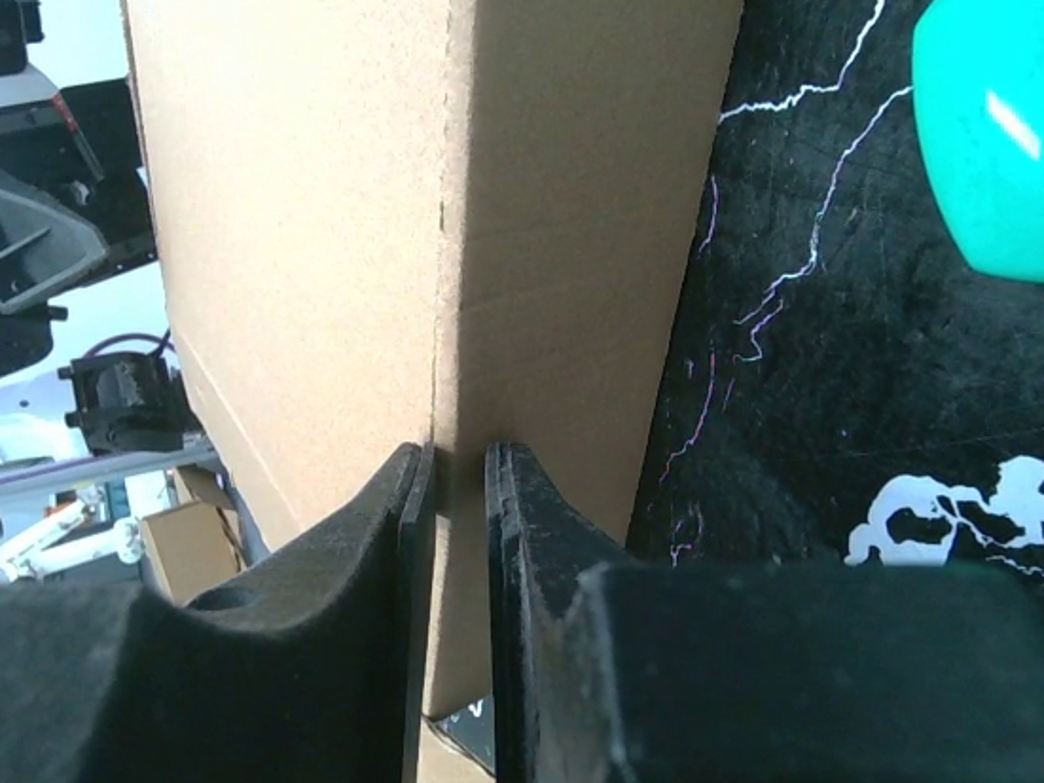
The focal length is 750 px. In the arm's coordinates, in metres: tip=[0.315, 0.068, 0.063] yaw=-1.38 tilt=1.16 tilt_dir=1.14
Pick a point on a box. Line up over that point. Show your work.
Box: pixel (431, 127)
Spot straight below the gripper: (598, 427)
Error right in the picture ~ 0.006 m (measured parallel to the ground, though from here the point appears left of the landing spot)
Error up in the picture ~ 0.062 m
Picture right, in the arm's axes = (cos(yaw), sin(yaw)) = (cos(-1.38), sin(-1.38)) = (0.190, -0.982)
Picture up, in the arm's axes = (-sin(yaw), cos(yaw)) = (0.982, 0.190)
Move = error right * picture right + error up * picture up = 0.006 * (0.190, -0.982) + 0.062 * (0.982, 0.190) = (0.062, 0.006) m
Goal = tip + move = (0.315, 0.068) + (0.062, 0.006) = (0.377, 0.074) m
Distance to move = sqrt(0.062**2 + 0.006**2) = 0.062 m
Lined up before the move (within 0.02 m)? 0.062 >= 0.02, so no
